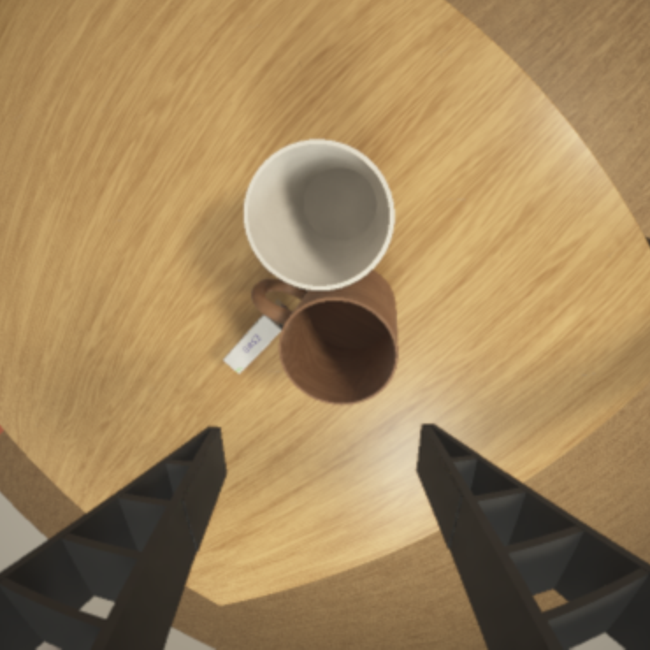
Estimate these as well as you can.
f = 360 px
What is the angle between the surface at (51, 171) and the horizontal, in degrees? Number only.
0

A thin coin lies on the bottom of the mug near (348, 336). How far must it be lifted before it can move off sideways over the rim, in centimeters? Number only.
8.2

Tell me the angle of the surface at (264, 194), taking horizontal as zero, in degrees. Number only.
88

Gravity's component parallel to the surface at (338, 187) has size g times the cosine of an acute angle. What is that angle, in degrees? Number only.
90

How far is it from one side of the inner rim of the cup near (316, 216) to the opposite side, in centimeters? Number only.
7.5

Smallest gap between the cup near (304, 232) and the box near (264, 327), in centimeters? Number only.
6.2

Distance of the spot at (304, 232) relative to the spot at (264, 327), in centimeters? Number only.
8.0

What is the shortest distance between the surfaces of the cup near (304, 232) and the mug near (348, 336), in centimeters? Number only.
1.0

